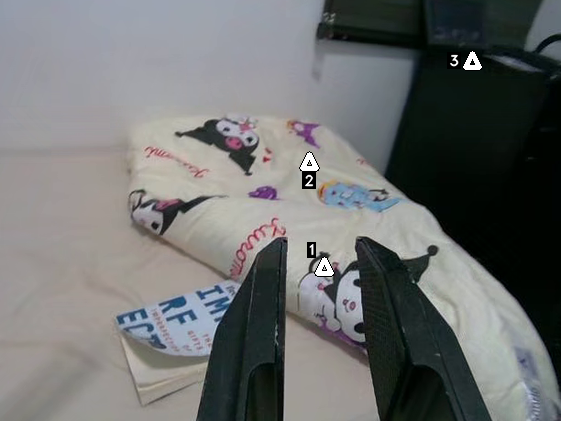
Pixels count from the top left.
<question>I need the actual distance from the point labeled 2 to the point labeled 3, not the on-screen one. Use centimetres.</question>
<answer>approximately 54.3 cm</answer>
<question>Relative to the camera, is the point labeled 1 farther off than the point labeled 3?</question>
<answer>no</answer>
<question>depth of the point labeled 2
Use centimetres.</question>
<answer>approximately 98.6 cm</answer>
